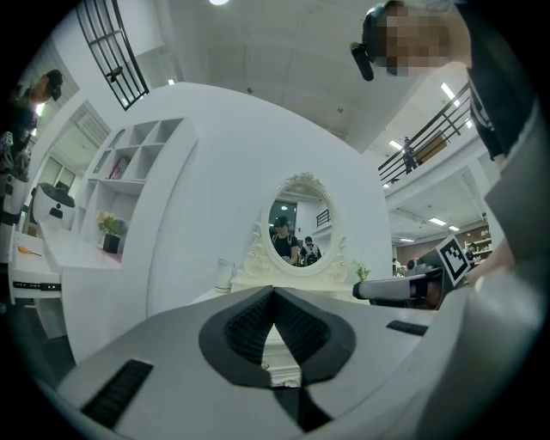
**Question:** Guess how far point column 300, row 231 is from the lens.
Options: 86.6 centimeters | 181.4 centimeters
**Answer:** 86.6 centimeters

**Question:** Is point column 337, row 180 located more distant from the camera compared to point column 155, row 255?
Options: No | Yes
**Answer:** Yes

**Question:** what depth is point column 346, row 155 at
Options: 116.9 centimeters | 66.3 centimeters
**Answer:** 116.9 centimeters

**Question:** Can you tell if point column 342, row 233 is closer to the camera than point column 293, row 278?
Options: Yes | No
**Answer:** No

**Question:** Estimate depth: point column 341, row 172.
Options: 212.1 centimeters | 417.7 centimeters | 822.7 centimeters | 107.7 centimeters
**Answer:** 107.7 centimeters

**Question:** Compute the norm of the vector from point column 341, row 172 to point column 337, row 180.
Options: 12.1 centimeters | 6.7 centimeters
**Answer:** 12.1 centimeters

